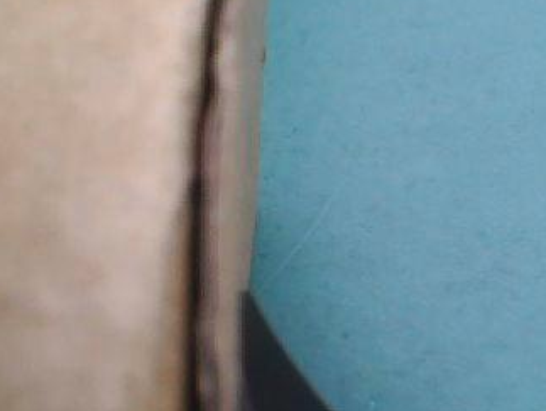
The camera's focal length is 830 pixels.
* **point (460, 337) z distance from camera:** 23.4 centimeters
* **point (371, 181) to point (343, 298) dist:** 3.4 centimeters
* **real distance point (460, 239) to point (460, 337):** 2.6 centimeters
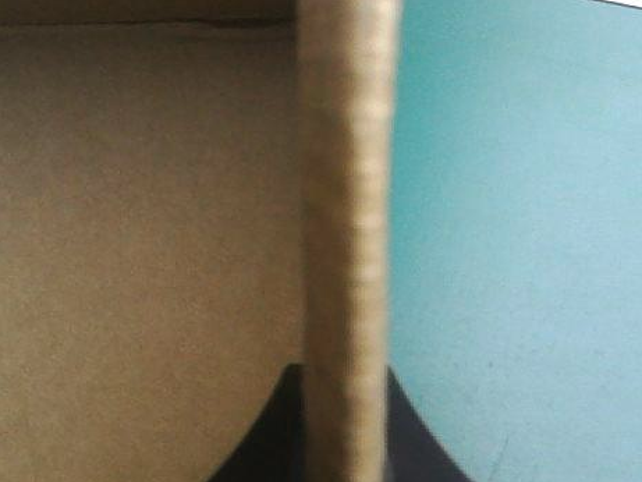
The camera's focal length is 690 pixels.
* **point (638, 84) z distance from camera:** 41.7 centimeters
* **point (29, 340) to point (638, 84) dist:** 37.1 centimeters
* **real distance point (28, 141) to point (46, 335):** 5.6 centimeters
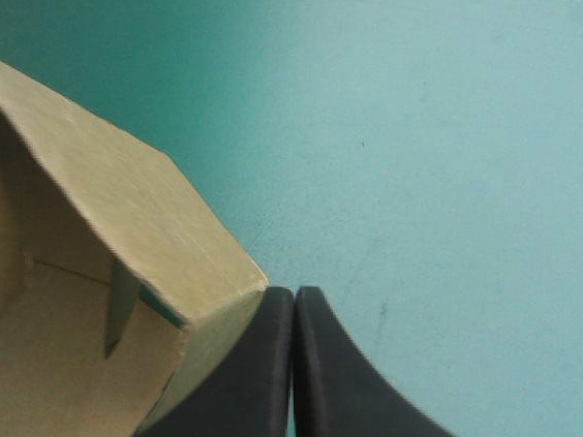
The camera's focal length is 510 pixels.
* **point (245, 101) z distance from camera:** 46.5 centimeters
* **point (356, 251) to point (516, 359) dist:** 14.0 centimeters
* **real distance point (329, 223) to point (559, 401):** 21.0 centimeters
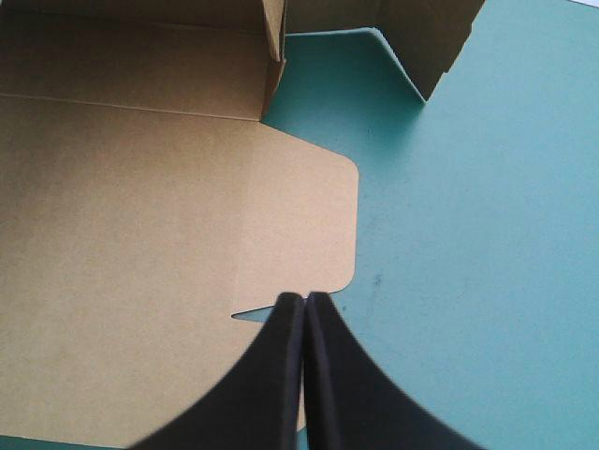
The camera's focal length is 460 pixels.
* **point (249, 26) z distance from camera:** 46.8 centimeters
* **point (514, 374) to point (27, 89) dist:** 49.7 centimeters
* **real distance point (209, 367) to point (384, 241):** 17.9 centimeters
